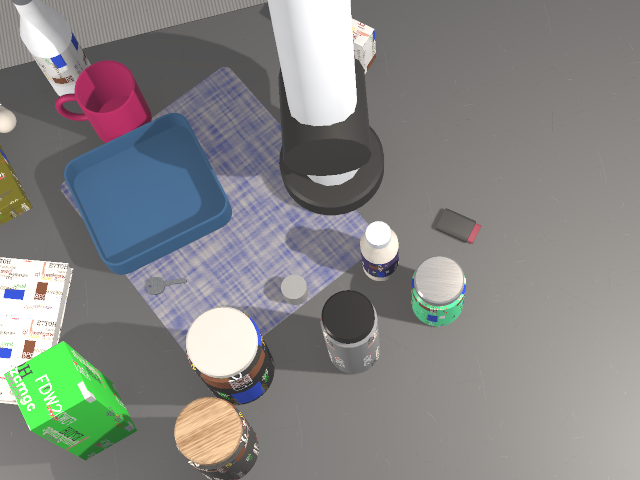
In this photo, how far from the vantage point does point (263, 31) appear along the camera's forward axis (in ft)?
4.892

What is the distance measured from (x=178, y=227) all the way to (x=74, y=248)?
13.9 cm

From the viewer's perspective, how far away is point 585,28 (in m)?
1.454

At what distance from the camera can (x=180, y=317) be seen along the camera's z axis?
1357 mm

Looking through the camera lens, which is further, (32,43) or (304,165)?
(32,43)

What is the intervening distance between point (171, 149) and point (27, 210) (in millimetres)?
206

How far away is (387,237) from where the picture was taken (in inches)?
49.38

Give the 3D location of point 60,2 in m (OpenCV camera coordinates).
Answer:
(-0.638, -0.584, 2.652)

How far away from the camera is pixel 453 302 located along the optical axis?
4.116 feet

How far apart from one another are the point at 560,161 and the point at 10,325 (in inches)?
28.71

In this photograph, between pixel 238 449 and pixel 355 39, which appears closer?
pixel 238 449

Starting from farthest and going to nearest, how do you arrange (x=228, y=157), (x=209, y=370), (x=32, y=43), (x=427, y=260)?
(x=228, y=157) → (x=32, y=43) → (x=427, y=260) → (x=209, y=370)

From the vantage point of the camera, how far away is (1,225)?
142.0cm

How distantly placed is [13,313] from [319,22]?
0.597 meters

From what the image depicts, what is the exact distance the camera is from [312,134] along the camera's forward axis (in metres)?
1.203

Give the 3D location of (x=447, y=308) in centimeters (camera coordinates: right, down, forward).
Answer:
(14.9, 8.0, 125.6)

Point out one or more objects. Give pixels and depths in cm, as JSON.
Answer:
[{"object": "tray", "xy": [147, 193], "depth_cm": 141.6}]

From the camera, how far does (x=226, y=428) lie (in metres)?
1.170
